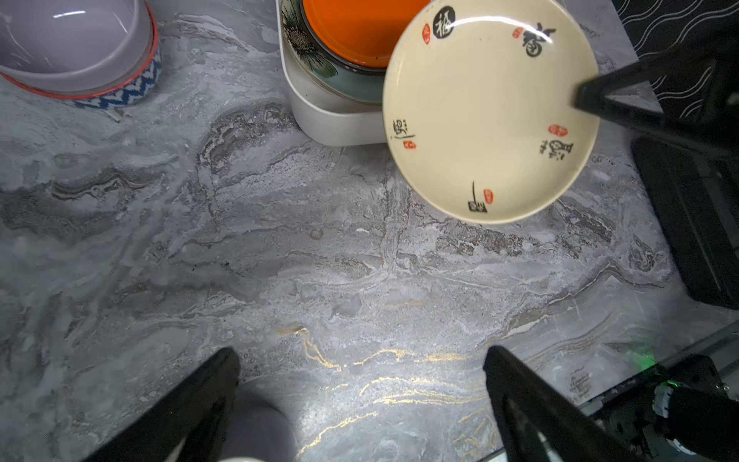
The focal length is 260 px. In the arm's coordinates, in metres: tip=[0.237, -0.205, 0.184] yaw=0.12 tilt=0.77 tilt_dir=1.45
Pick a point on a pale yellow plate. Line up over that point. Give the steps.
Pale yellow plate: at (491, 140)
Spot straight below the gripper: (323, 322)
Offset right in the picture ≈ 0.111 m
Offset up in the picture ≈ 0.128 m
Picture right, in the arm's axes = (cos(yaw), sin(yaw)) = (cos(0.12), sin(0.12)) = (0.993, 0.120)
Picture up, in the arm's axes = (-sin(yaw), cos(yaw)) = (-0.120, 0.993)
Move = offset right × picture right + offset up × picture up = 0.111 × (0.993, 0.120) + 0.128 × (-0.120, 0.993) = (0.095, 0.140) m
Goal = tip + move = (0.237, -0.205) + (0.095, 0.140) = (0.332, -0.065) m
Distance to move = √(0.095² + 0.140²) = 0.169 m
Lined up already (within 0.02 m)? 0.169 ≥ 0.02, so no
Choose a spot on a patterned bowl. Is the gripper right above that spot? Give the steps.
Patterned bowl: at (132, 87)
Spot straight below the gripper: (323, 322)
Offset right in the picture ≈ -0.172 m
Offset up in the picture ≈ 0.184 m
Picture right, in the arm's axes = (cos(yaw), sin(yaw)) = (cos(0.12), sin(0.12)) = (0.993, 0.120)
Picture up, in the arm's axes = (-sin(yaw), cos(yaw)) = (-0.120, 0.993)
Move = offset right × picture right + offset up × picture up = -0.172 × (0.993, 0.120) + 0.184 × (-0.120, 0.993) = (-0.193, 0.162) m
Goal = tip + move = (0.237, -0.205) + (-0.193, 0.162) = (0.044, -0.043) m
Distance to move = √((-0.193)² + 0.162²) = 0.252 m
Lined up (within 0.02 m)? 0.252 ≥ 0.02, so no
